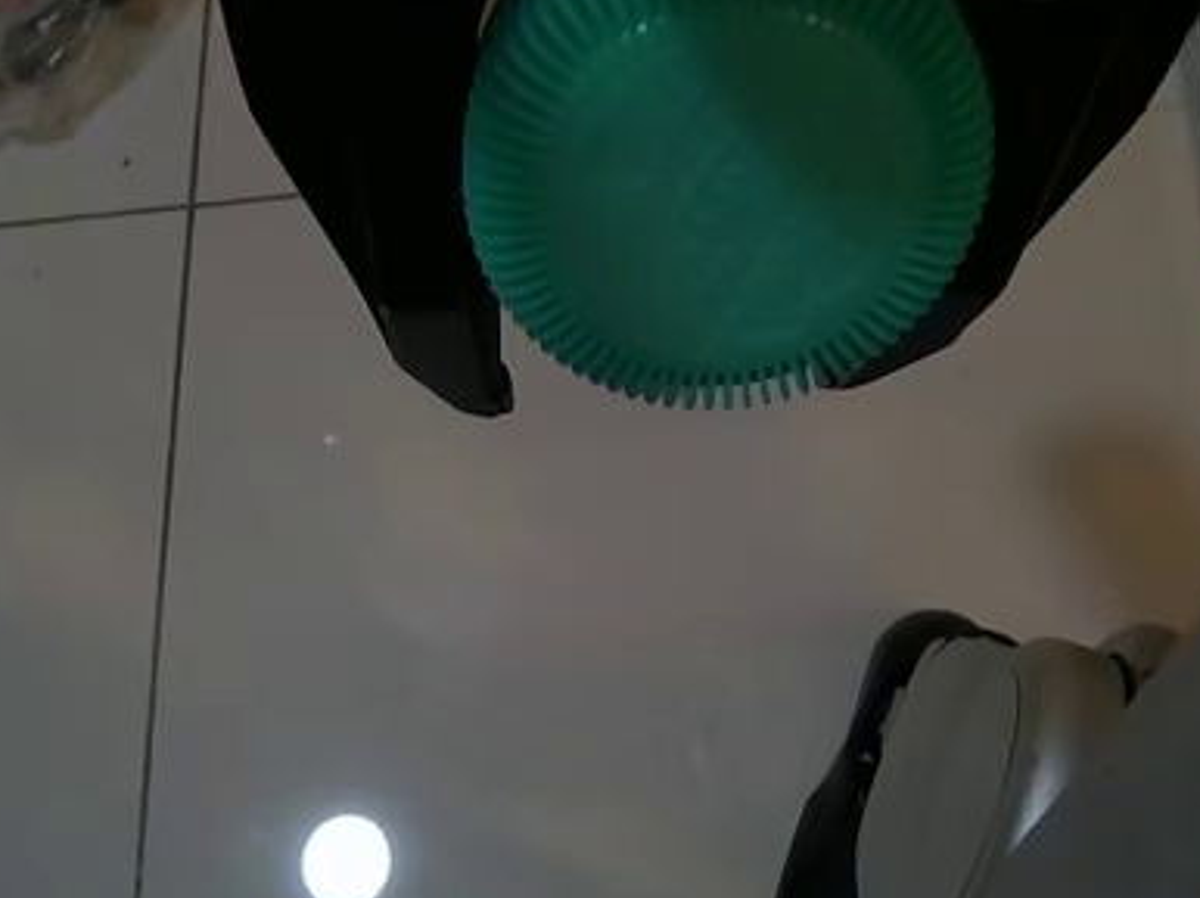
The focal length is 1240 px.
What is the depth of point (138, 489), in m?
0.601
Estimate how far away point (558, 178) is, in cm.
6.9
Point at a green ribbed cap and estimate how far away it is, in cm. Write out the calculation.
Pixel: (725, 125)
Endpoints: (464, 124), (993, 124)
Size in pixels = 993 - 464 = 529 px
Physical size: about 2.8 cm
Distance = focal length * physical size / size in pixels = 1240 * 2.8 / 529 = 6.6 cm
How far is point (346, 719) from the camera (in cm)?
56.6
